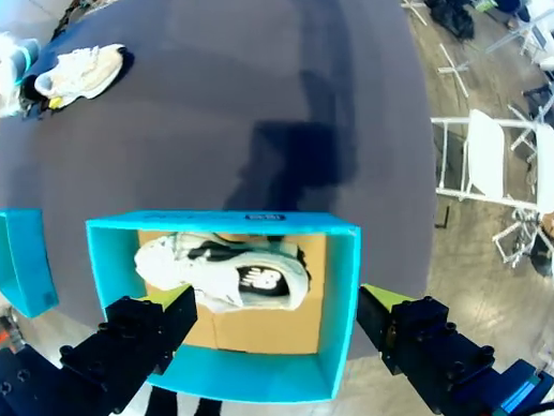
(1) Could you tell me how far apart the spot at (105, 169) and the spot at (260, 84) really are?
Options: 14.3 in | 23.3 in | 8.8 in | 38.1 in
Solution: 14.3 in
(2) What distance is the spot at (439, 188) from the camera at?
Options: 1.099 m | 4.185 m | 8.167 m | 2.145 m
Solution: 1.099 m
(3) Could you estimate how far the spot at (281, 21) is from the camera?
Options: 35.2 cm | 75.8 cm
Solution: 35.2 cm
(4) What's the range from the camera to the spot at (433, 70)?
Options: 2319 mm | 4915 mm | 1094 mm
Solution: 1094 mm
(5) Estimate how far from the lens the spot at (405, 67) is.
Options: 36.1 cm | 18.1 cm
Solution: 36.1 cm
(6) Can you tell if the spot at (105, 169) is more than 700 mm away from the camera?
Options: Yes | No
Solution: No
